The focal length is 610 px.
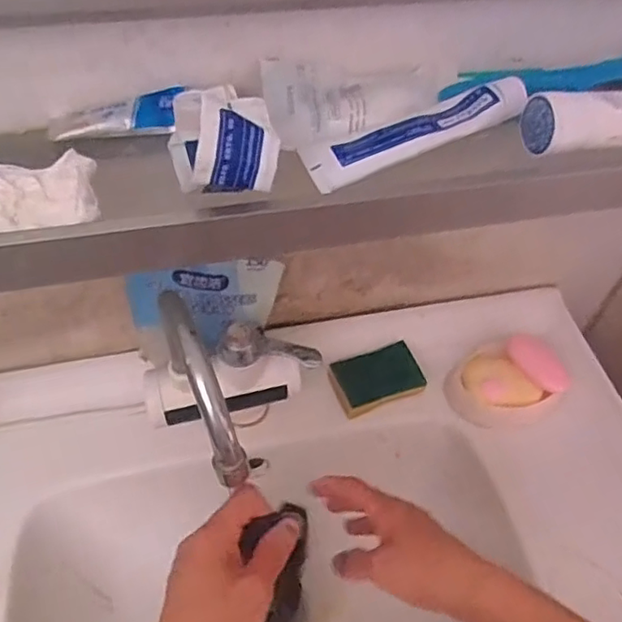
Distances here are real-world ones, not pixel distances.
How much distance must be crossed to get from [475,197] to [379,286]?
0.508 ft

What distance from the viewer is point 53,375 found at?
0.712m

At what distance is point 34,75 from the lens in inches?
16.01

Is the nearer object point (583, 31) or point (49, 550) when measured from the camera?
point (583, 31)

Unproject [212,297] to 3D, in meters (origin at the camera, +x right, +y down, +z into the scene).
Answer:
(-0.094, -0.013, 0.578)

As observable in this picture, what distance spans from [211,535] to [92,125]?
290 mm

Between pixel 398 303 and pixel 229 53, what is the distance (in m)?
0.369

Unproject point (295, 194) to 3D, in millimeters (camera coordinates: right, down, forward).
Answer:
(-10, -77, 401)

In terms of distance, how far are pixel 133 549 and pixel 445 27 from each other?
60.3 centimetres

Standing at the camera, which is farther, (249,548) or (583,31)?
(583,31)

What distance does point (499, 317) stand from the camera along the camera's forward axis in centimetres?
75.5

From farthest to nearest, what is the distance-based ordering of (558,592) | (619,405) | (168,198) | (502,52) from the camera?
(619,405) → (558,592) → (502,52) → (168,198)

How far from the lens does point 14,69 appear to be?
401 mm

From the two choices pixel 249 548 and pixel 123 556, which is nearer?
pixel 249 548

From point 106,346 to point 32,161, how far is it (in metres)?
0.255

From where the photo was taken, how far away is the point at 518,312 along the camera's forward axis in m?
0.752

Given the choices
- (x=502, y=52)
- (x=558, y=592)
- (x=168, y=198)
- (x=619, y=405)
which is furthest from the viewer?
(x=619, y=405)

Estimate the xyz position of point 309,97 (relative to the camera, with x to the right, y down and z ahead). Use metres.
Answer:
(-0.001, -0.150, 0.425)

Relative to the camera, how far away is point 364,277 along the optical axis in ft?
2.198

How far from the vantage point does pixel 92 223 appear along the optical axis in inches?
14.81

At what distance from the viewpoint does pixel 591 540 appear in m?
0.601

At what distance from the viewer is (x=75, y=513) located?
64.3 centimetres
